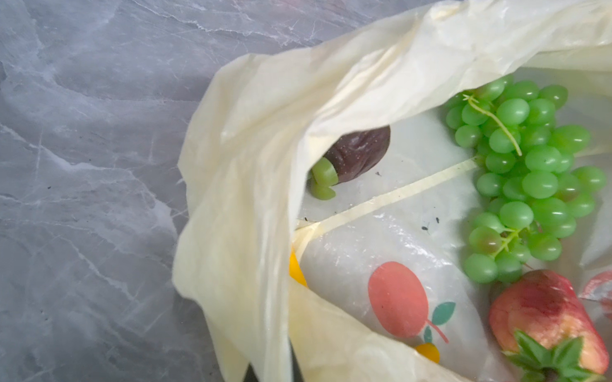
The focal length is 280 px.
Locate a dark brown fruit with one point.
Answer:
(357, 150)

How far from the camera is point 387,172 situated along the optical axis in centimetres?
22.7

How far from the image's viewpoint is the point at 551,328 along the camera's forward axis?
0.556 feet

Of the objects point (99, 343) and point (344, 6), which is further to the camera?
point (344, 6)

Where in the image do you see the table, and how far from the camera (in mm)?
(22, 154), 157 mm

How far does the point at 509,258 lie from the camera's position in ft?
0.669

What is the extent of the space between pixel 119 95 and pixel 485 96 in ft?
0.903

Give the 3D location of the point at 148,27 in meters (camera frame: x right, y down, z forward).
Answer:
(-0.135, -0.131, 0.225)

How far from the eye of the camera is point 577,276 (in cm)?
20.2

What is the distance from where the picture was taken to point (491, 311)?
7.67 inches

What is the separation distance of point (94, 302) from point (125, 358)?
0.033 metres

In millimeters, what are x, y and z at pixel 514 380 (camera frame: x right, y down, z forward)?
(127, 109, 186)

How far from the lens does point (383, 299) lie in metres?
0.186

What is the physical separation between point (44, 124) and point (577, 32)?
311mm

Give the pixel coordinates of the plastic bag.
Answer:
[367,60]

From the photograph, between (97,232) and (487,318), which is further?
(487,318)

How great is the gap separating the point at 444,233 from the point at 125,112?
0.814 ft

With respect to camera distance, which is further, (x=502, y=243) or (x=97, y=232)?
(x=502, y=243)

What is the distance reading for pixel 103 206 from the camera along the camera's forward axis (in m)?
0.159

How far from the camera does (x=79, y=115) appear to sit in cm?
17.7
